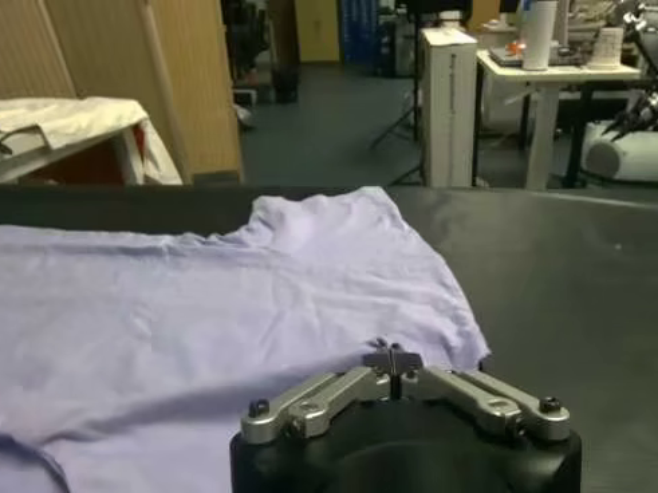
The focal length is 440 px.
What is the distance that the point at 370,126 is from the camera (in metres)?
3.733

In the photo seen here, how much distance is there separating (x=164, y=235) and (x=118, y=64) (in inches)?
77.75

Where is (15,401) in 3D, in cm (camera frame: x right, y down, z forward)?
(-18.6, 9.3, 27.7)

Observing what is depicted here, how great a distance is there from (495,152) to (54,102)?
258.8 cm

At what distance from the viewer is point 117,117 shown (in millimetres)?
1092

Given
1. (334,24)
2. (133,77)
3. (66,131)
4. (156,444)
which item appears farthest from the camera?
(334,24)

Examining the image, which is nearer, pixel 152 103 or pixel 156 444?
pixel 156 444

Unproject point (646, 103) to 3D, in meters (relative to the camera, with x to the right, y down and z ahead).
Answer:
(1.258, -0.567, 1.635)

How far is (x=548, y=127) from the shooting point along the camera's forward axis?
1.249 metres

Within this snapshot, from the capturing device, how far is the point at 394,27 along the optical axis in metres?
5.787

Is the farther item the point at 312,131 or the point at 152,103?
the point at 312,131

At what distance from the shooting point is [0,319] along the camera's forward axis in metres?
0.356

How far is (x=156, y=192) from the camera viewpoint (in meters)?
0.564

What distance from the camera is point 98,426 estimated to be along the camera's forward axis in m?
0.255

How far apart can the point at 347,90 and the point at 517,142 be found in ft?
8.474

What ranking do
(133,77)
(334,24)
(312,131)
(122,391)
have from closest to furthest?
(122,391) < (133,77) < (312,131) < (334,24)

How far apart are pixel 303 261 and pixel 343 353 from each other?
122mm

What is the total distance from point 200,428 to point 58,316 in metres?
0.177

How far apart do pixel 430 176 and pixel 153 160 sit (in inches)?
29.82

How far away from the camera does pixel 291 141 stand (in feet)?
11.557

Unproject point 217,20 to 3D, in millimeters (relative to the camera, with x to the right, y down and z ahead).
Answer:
(-576, -1179, 2368)

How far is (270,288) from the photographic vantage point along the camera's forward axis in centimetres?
35.9

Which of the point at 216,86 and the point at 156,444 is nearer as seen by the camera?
the point at 156,444
